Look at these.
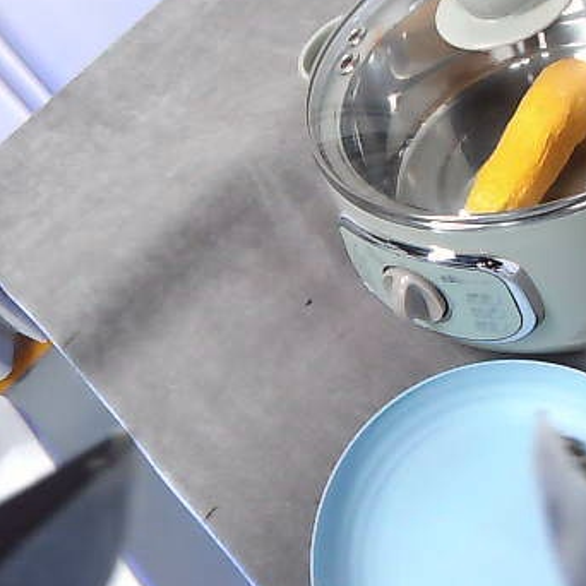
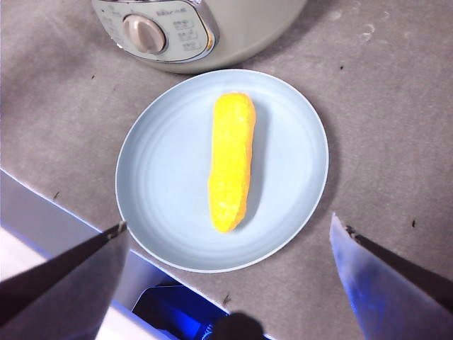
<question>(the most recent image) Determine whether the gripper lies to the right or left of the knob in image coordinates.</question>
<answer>right</answer>
